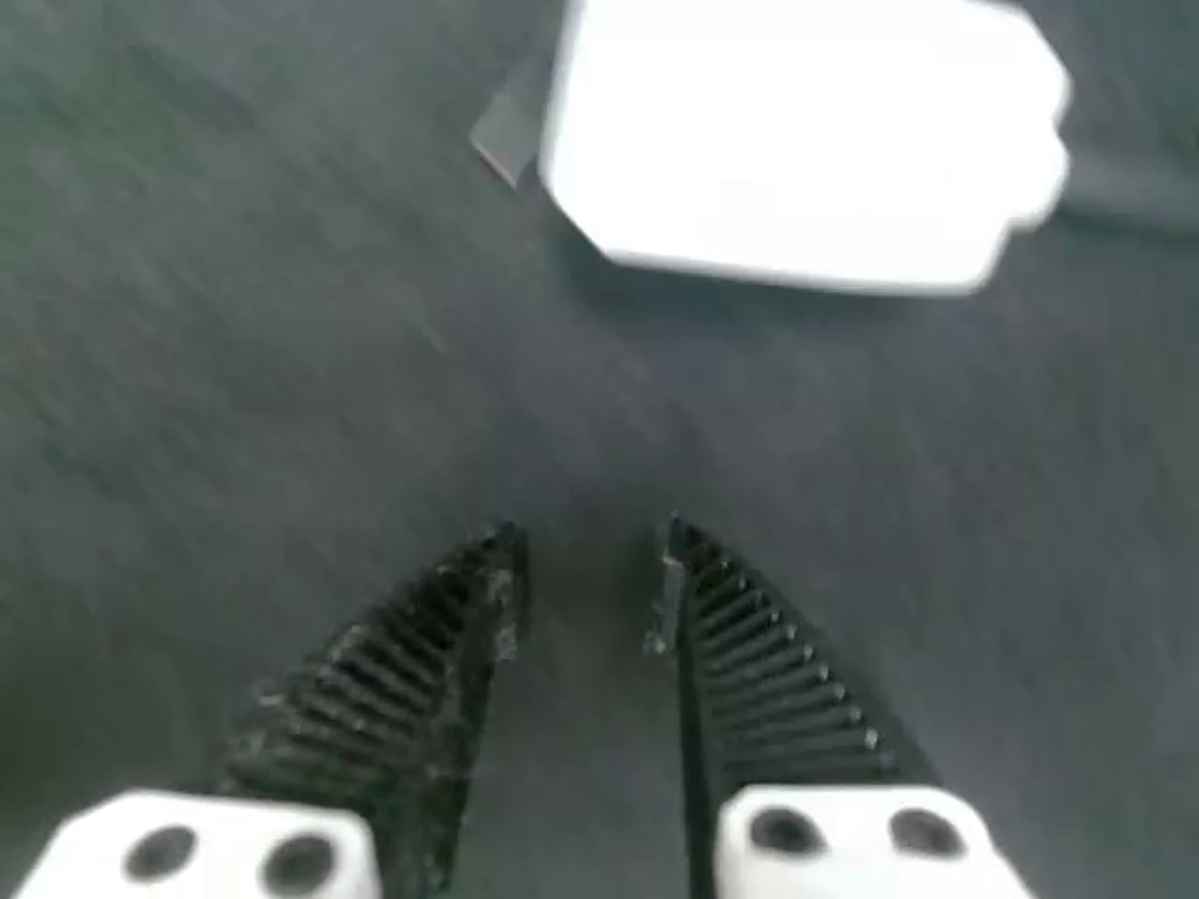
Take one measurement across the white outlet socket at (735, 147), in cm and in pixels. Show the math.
Real span ≈ 6.7 cm
Opposite edges: (540, 147), (1066, 147)
Span in pixels = 1066 - 540 = 526 px
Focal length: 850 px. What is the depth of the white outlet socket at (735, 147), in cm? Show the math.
Distance = focal length * real span / span in pixels = 850 * 6.7 / 526 = 10.8 cm
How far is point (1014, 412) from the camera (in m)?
0.125
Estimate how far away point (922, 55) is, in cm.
10.4
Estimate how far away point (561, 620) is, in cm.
14.2
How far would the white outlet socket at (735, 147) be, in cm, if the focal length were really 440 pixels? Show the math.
Distance = focal length * real span / span in pixels = 440 * 6.7 / 526 = 5.6 cm
